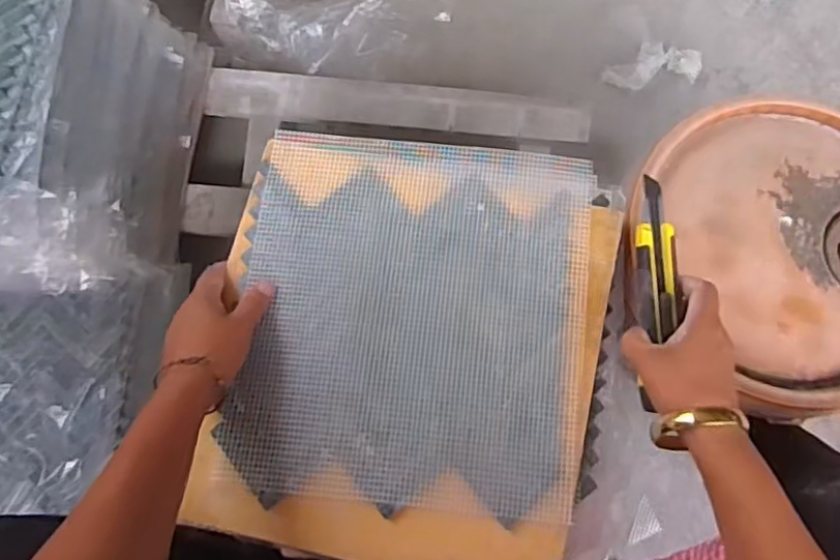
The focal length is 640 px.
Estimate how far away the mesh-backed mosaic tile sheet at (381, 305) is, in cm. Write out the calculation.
Edge pixels: (426, 143), (383, 514)
Physical size ≈ 31.8 cm
Size in pixels = √((426 - 383)² + (514 - 143)²) = 373 px
Depth = focal length · physical size / size in pixels = 640 · 31.8 / 373 = 54.6 cm
